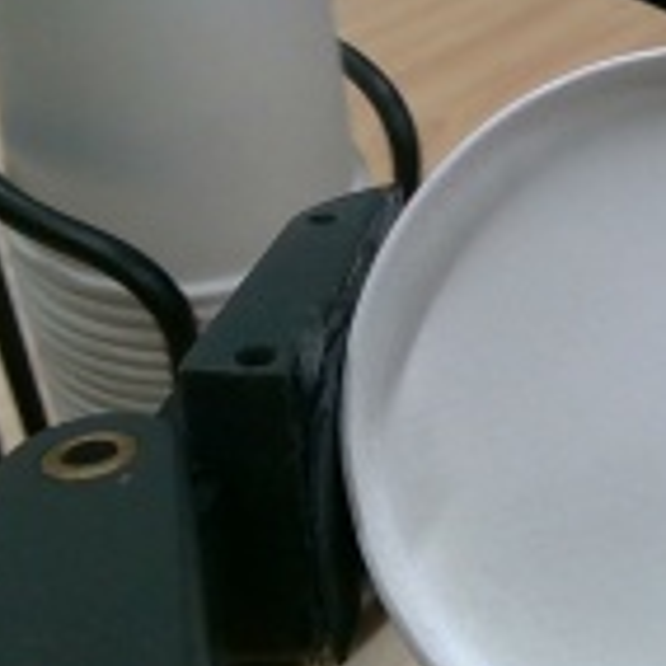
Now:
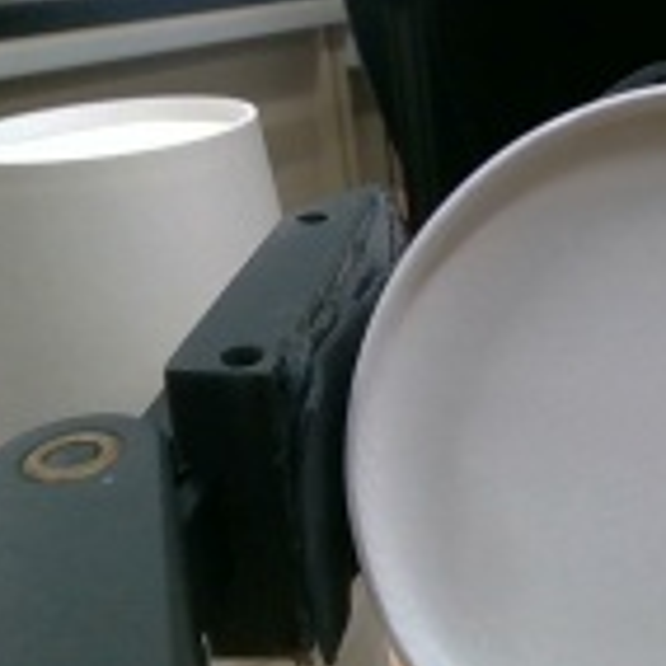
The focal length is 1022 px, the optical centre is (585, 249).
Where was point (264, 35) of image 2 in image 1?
out of view
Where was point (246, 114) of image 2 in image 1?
out of view
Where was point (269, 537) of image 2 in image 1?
on the gripper
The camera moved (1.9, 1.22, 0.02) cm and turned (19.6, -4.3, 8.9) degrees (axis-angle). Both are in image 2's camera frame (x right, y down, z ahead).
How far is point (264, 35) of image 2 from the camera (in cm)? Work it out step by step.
Same point in image 1: out of view, so can't triangulate
Depth by eye ≈ 175.5 cm
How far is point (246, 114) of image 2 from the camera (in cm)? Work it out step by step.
Same point in image 1: out of view, so can't triangulate
Depth by eye ≈ 19.2 cm
